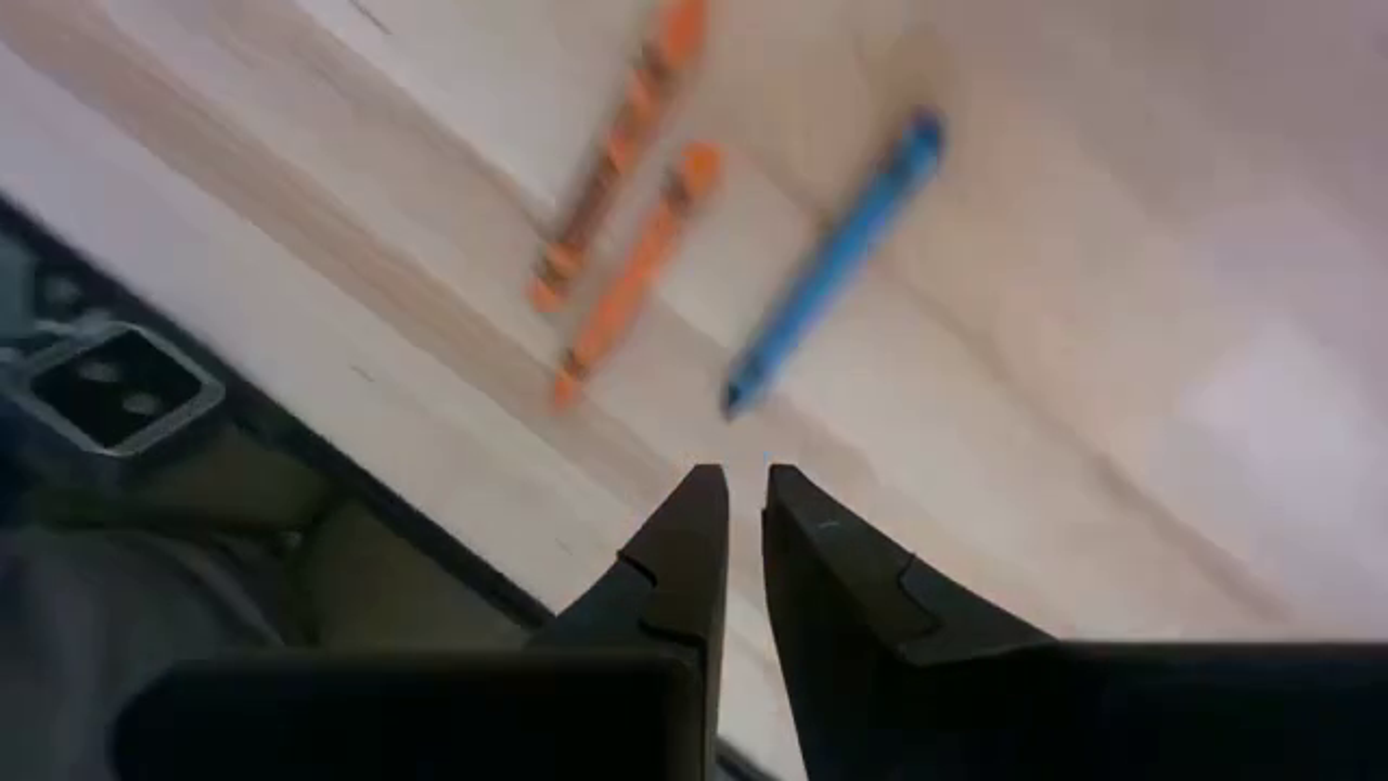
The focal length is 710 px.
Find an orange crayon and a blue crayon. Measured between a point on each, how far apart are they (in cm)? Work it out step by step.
Orange crayon: pixel (690, 185), depth ≈ 16.7 cm
Blue crayon: pixel (914, 161), depth ≈ 14.8 cm
Offset in the image plane ≈ 4.7 cm
Depth offset = 16.7 - 14.8 = 1.9 cm
Distance = √(offset in the image plane² + depth offset²) = √(4.7² + 1.9²) = 5.1 cm
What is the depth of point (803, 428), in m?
0.20
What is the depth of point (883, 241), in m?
0.16
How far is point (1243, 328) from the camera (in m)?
0.15
